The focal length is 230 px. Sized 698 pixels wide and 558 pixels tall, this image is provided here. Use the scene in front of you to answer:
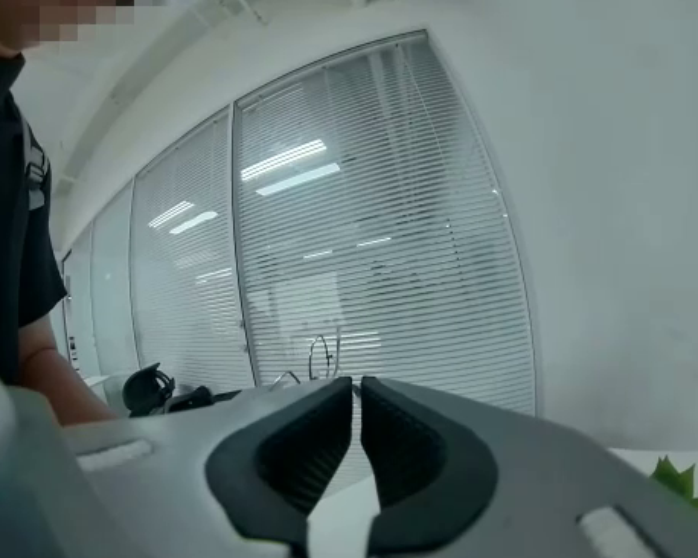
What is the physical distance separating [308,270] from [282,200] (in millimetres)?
326

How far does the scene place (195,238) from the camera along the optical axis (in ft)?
3.541

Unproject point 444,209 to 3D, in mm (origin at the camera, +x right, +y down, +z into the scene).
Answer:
(329, -237, 733)

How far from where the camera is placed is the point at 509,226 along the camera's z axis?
65.6cm

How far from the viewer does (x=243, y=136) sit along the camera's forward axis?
1.004 meters

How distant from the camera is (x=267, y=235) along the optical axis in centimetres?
93.7

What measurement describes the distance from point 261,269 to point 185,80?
1.720 m

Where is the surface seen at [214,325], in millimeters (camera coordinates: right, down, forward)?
(-652, 233, 1028)

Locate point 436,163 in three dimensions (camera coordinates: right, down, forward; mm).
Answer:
(318, -415, 739)

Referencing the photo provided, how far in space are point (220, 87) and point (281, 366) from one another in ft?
5.314

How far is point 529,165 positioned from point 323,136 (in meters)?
0.810

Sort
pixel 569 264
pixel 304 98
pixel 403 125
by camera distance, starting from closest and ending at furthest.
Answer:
pixel 569 264
pixel 403 125
pixel 304 98

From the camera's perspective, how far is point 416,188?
2.493ft

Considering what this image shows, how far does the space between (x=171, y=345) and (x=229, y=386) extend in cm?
49.4

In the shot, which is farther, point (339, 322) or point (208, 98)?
point (208, 98)

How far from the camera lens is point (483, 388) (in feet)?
2.248

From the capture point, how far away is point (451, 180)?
724 millimetres

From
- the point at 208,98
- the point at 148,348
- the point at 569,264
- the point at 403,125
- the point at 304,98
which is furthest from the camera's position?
the point at 148,348

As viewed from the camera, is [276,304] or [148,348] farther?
[148,348]

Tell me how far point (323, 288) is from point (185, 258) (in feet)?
2.780

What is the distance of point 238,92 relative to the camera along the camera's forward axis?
3.246 feet

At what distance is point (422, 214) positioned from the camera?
0.754 metres

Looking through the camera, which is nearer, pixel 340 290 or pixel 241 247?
pixel 340 290
